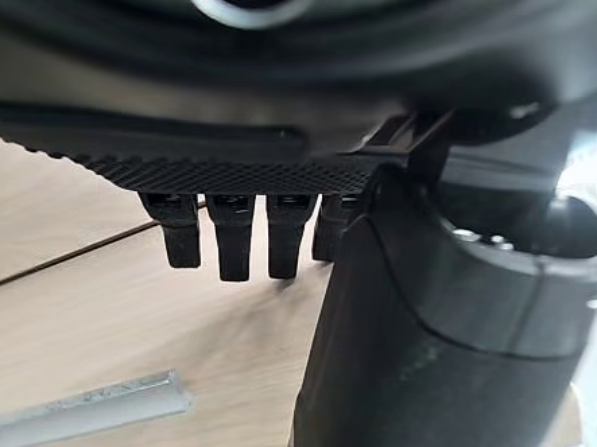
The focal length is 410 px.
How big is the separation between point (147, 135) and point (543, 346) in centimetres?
6.0

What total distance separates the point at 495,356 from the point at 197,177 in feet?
0.205

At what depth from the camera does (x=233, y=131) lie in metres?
0.059

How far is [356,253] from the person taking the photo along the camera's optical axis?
61mm

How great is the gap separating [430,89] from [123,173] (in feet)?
0.207

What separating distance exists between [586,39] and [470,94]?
0.040ft

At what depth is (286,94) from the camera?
0.174 ft

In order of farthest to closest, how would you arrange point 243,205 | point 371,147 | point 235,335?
point 235,335, point 243,205, point 371,147

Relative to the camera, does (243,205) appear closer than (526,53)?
No

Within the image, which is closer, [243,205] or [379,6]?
[379,6]

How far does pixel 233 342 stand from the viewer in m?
0.146

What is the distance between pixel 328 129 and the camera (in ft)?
0.196

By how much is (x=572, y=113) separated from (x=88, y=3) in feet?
0.187

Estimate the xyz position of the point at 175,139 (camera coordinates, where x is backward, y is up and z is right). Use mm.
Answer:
(-61, 12, -18)

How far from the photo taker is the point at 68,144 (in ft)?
0.206

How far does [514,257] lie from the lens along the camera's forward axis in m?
0.049

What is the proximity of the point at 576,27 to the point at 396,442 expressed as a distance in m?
0.054

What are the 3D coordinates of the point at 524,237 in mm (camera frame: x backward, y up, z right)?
(-57, -2, 30)

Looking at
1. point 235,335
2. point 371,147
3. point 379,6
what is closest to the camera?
point 379,6

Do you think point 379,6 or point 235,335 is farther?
point 235,335

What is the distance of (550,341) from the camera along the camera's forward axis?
0.166 ft

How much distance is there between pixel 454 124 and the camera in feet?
0.180

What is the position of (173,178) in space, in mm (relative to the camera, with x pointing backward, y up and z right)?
(-88, 10, -27)
